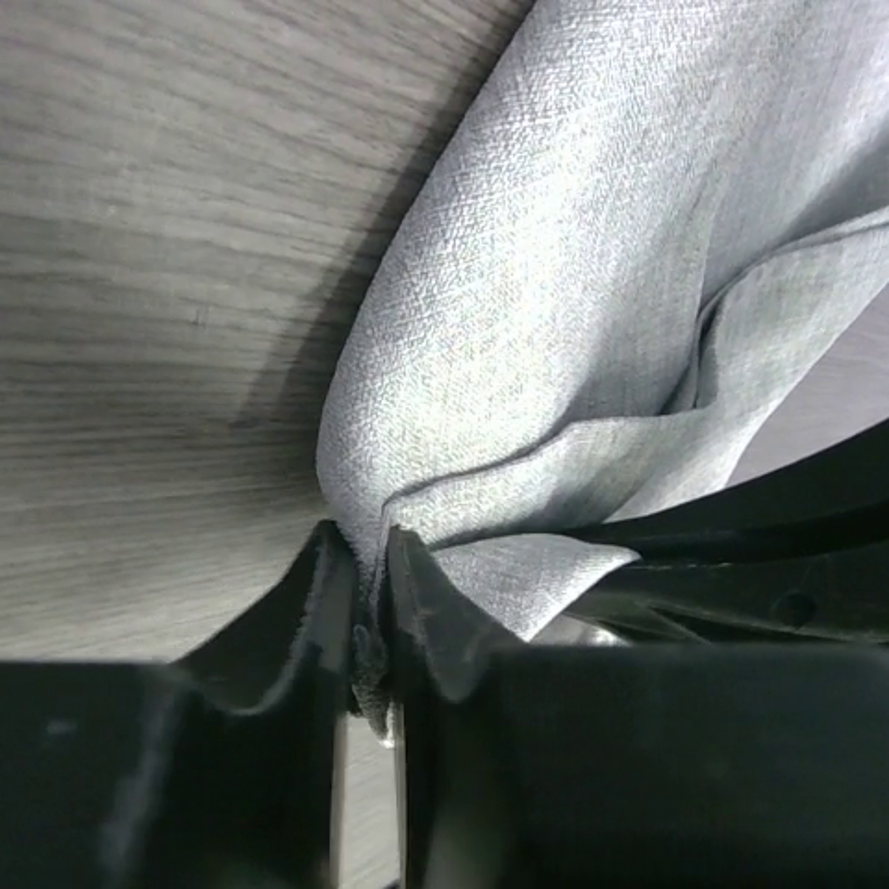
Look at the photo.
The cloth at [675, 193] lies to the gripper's right.
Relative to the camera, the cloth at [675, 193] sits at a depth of 17.5 centimeters.
